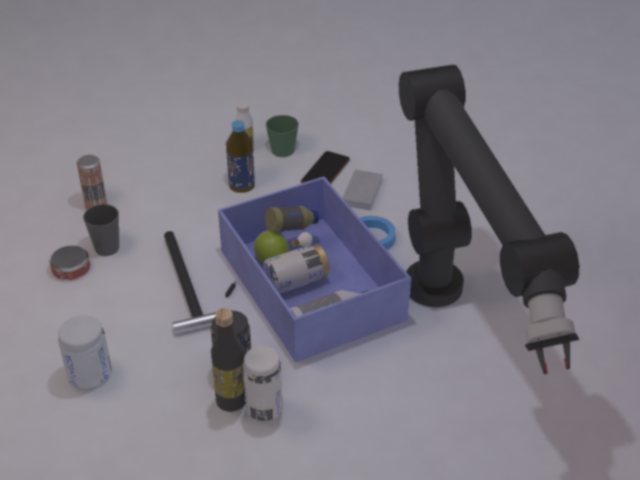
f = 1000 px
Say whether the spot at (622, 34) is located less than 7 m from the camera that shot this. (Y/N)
Y

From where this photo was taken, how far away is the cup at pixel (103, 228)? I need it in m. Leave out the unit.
2.2

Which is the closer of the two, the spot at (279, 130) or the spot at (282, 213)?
spot at (282, 213)

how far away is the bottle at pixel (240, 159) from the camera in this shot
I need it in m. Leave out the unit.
2.4

